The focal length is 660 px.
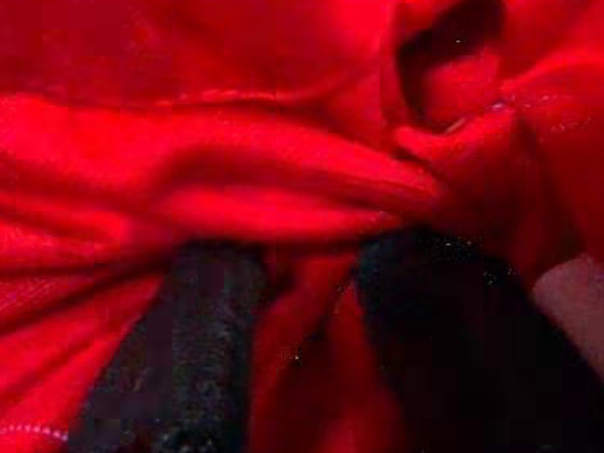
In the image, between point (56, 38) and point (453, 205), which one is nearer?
point (56, 38)

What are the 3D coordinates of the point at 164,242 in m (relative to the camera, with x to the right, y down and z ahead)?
(-0.017, 0.002, 0.082)

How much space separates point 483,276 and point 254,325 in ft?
0.087

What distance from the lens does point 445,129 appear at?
8.5 centimetres

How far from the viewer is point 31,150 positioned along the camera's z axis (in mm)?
67

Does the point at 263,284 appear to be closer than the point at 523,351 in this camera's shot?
No

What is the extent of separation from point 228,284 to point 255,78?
0.026m

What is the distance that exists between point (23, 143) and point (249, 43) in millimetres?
26

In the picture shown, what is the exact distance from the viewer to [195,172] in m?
0.074

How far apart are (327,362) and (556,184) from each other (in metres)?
0.039

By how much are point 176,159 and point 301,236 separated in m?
0.023

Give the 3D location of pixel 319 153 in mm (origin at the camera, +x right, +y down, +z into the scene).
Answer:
(2, -9, 77)

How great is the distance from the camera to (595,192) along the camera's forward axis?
0.241ft

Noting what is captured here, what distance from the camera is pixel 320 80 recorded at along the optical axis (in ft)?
0.222

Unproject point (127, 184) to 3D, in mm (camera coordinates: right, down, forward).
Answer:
(-19, -5, 70)

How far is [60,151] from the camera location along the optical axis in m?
0.068

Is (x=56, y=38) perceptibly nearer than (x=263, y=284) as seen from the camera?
Yes

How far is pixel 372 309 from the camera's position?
0.078 metres

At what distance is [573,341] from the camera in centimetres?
6.8

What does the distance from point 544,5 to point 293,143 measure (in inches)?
1.30

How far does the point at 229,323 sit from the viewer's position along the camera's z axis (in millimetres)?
74
